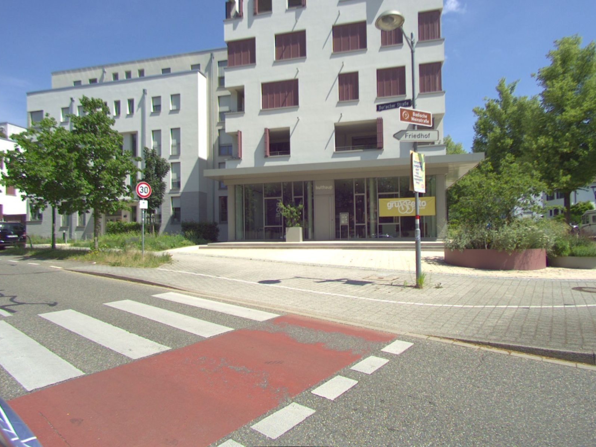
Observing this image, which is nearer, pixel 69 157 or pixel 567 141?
pixel 69 157

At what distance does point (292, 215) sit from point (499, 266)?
1176 cm

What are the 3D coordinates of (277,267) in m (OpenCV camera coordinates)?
(-0.68, 1.42, 12.36)

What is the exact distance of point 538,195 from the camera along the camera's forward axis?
11.3 m

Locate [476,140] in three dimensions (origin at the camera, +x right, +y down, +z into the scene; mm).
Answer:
(16897, -7658, 35357)

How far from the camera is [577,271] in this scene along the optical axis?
1074 cm

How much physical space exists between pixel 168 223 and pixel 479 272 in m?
26.3

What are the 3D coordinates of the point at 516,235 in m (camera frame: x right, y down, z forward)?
(6.29, 0.33, 10.79)

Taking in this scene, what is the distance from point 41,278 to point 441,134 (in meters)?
11.2

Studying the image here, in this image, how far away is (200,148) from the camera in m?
31.3

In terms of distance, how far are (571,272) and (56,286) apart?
44.6 feet

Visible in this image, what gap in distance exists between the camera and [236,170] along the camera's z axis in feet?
70.2

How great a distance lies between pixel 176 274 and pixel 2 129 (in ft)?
156

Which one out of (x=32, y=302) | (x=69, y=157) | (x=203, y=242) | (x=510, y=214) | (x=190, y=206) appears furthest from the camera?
(x=190, y=206)

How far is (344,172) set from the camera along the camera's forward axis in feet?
69.9

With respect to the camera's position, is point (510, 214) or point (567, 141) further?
point (567, 141)

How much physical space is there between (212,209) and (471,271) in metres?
24.7

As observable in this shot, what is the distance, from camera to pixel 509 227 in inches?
450

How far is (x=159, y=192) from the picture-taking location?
82.5 ft

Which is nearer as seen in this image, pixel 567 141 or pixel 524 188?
pixel 524 188

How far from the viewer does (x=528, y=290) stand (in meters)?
7.75

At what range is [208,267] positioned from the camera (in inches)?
489

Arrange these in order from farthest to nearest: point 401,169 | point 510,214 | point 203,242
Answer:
point 203,242, point 401,169, point 510,214
